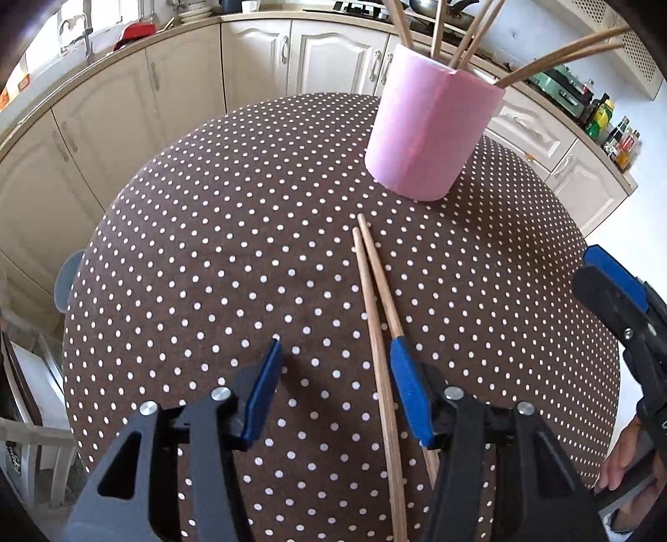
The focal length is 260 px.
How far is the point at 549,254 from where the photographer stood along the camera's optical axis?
0.677ft

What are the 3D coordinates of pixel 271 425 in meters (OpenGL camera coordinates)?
(-0.032, -0.073, -0.111)

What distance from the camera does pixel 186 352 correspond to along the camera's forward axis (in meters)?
0.121

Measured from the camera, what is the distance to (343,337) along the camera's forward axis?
0.139 meters

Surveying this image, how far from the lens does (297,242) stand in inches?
6.40

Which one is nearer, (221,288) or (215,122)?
(221,288)

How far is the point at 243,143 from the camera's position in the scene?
20.4cm

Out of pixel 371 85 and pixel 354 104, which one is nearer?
pixel 354 104

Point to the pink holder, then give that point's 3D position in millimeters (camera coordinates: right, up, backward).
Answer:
(430, 125), at (65, 106, -146)

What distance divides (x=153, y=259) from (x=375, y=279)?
149mm

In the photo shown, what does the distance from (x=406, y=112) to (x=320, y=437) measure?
209 millimetres

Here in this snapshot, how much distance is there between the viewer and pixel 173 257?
0.473ft

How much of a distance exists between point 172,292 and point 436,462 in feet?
0.592

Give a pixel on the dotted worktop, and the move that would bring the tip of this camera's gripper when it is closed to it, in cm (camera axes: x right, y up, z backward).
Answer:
[209, 250], offset (-8.1, 5.4, -2.0)

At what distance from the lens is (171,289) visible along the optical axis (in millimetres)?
135

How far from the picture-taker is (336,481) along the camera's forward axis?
101mm

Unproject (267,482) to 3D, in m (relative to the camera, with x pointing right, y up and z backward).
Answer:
(-0.034, -0.101, -0.096)

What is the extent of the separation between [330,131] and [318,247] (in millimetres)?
145

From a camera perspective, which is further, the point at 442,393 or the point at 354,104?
the point at 354,104
